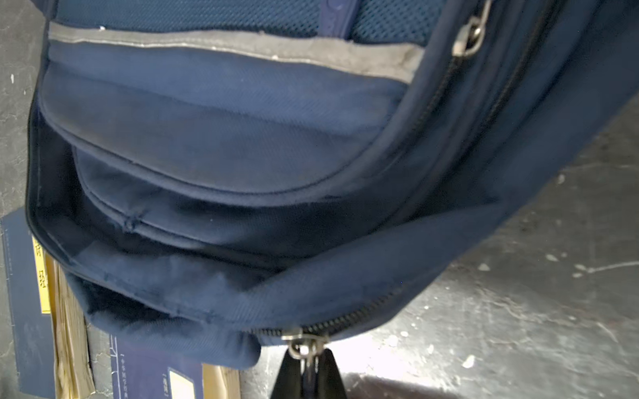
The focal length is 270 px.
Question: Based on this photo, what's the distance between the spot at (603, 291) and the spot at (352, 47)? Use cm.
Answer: 14.2 centimeters

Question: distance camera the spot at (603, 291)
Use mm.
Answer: 119 millimeters

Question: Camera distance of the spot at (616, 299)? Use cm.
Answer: 11.8 centimeters

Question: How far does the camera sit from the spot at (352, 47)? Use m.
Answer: 0.078 meters

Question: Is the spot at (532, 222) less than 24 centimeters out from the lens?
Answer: yes

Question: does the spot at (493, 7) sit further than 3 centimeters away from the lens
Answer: yes

